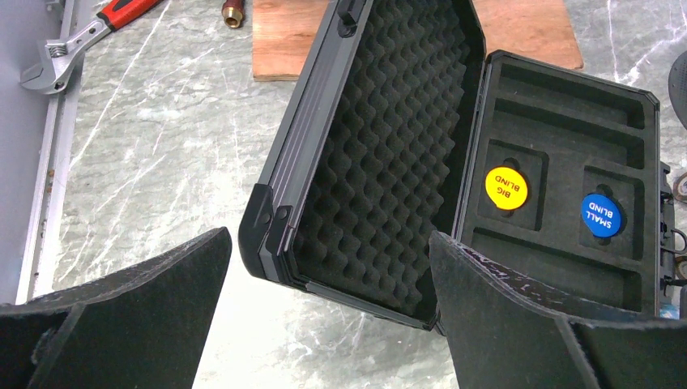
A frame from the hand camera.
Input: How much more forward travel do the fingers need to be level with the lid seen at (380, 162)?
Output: 4.5 inches
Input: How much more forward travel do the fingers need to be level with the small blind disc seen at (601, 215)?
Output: 5.7 inches
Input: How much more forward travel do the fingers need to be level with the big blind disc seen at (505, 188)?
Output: 6.6 inches
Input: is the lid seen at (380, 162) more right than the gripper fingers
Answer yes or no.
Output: yes
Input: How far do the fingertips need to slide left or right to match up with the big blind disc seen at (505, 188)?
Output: 7.2 inches to the right
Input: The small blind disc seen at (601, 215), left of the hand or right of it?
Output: right
